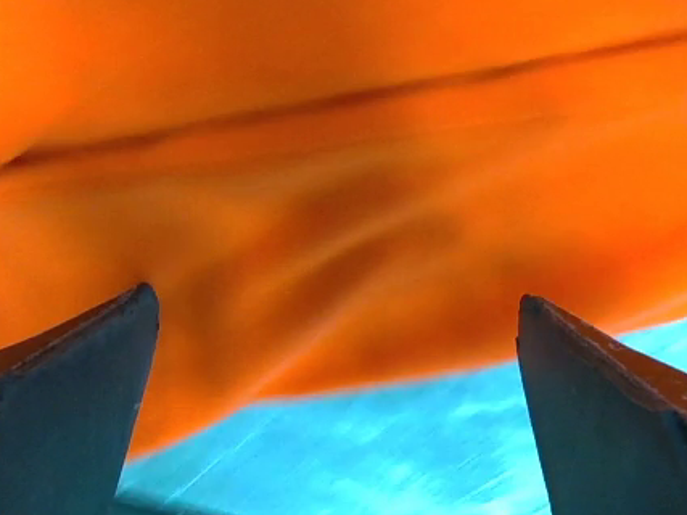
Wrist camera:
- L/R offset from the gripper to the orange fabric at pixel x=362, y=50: 0.6 cm right
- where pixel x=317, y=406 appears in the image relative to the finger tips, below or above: below
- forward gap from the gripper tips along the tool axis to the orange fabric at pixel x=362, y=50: 3.3 cm
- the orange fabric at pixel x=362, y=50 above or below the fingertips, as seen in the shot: above
